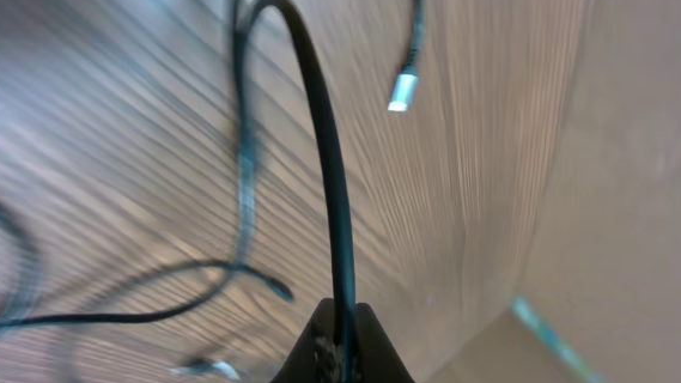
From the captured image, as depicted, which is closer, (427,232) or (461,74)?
(461,74)

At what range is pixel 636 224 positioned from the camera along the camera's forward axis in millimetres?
457

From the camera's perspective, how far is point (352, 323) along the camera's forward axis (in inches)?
3.13

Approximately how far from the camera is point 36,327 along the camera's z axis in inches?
8.55

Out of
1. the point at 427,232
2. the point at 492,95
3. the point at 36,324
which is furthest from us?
the point at 427,232

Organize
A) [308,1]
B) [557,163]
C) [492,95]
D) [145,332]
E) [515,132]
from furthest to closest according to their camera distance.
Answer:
[557,163] > [515,132] > [492,95] > [145,332] > [308,1]

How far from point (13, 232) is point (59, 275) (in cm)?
3.7

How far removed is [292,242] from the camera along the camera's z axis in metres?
0.298

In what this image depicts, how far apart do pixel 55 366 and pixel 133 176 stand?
147 mm

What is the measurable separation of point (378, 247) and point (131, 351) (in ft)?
0.721

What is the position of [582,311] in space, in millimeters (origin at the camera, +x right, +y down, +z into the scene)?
(455, 226, 718)

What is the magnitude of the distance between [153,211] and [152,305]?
0.269ft

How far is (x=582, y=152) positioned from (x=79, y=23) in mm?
499

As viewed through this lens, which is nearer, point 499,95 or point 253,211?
point 253,211

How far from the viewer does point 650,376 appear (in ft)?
2.181

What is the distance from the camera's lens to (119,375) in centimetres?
28.4

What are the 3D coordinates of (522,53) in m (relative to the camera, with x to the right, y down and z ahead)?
(0.149, -0.113, 0.309)

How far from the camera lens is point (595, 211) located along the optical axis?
504 mm

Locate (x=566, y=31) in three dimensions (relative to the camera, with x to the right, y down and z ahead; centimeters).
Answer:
(19.6, -13.8, 32.5)

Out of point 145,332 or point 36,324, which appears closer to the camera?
point 36,324

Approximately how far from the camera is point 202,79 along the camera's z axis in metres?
0.180

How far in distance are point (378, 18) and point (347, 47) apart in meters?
0.024

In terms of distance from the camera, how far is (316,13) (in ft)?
0.622
